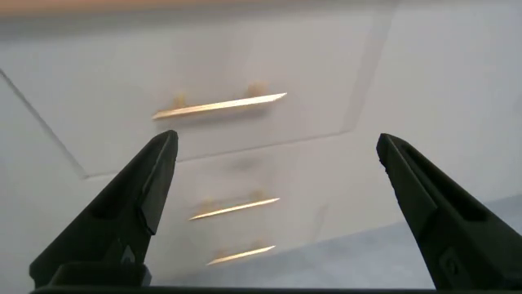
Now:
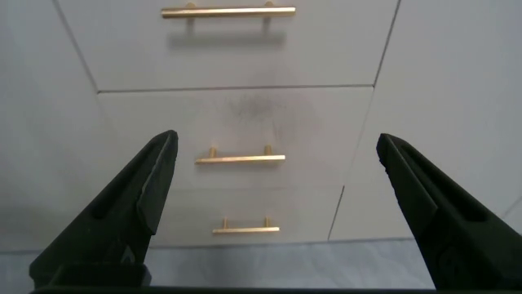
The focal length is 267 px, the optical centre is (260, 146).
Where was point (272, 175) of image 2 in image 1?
[260, 209]
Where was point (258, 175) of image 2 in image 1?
[247, 211]
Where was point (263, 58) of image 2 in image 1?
[250, 129]
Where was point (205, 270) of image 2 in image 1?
out of view
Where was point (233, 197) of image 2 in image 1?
[225, 231]
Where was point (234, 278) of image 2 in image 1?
out of view
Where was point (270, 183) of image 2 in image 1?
[258, 214]
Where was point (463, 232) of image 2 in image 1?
on the gripper
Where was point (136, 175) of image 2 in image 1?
on the gripper
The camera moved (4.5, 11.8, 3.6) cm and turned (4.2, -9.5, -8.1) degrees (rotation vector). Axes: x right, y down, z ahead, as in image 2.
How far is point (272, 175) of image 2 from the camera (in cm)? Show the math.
Same point in image 1: (260, 209)
Lens distortion: small
With the camera's turn undone = (260, 209) rotated by (-4.2, 9.5, 8.1) degrees = (294, 233)
Disparity in y = 233 - 175 = 58 px
Pixels from centre = 233 - 146 = 87 px
Depth = (focal length * move down - pixels from centre * move ahead) / disparity = (267 * 11.8 - 87 * 3.6) / 58 = (3150.6 - 313.2) / 58 = 2837.4 / 58 = 48.9 cm
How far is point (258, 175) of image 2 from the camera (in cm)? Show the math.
Same point in image 1: (247, 211)
Lens distortion: small
With the camera's turn undone = (247, 211) rotated by (-4.2, 9.5, 8.1) degrees = (281, 233)
Disparity in y = 233 - 175 = 58 px
Pixels from centre = 233 - 146 = 87 px
Depth = (focal length * move down - pixels from centre * move ahead) / disparity = (267 * 11.8 - 87 * 3.6) / 58 = (3150.6 - 313.2) / 58 = 2837.4 / 58 = 48.9 cm
